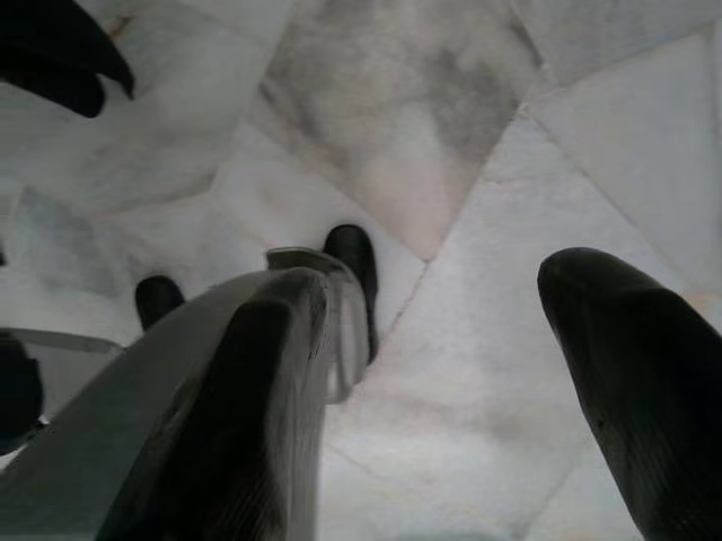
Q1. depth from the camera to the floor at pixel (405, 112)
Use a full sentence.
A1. In this image, the depth of the floor at pixel (405, 112) is roughly 58.5 centimeters.

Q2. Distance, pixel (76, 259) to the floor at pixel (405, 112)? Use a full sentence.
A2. The vector from pixel (76, 259) to the floor at pixel (405, 112) has a length of 49.6 centimeters.

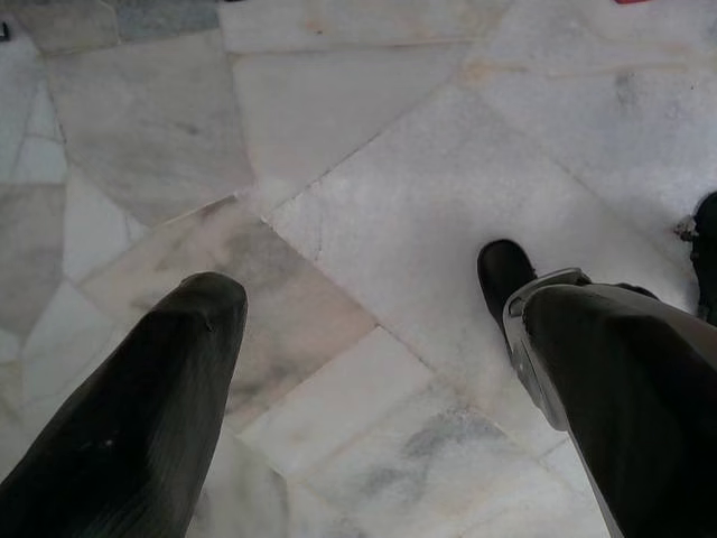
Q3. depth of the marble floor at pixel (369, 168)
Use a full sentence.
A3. In this image, the depth of the marble floor at pixel (369, 168) is roughly 63.3 centimeters.

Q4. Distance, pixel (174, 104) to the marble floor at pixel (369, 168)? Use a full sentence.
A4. The vector from pixel (174, 104) to the marble floor at pixel (369, 168) has a length of 31.3 centimeters.

